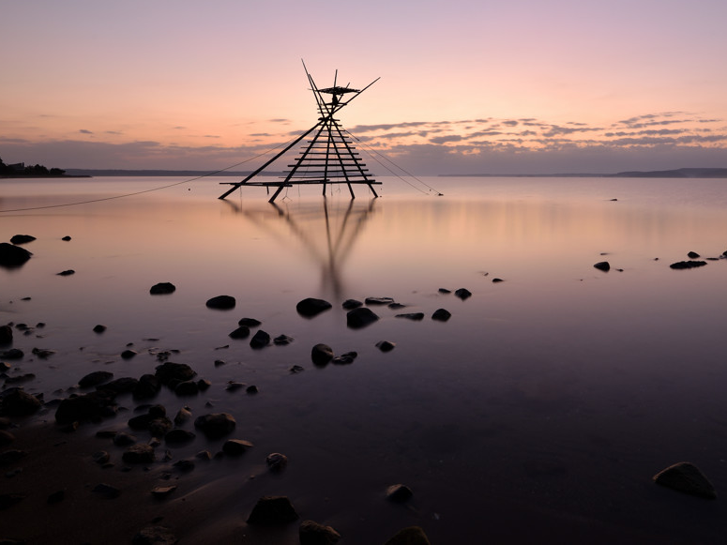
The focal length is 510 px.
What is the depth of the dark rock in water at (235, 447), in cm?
564.5
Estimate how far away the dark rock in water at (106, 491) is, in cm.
481.2
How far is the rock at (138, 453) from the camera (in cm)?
537.9
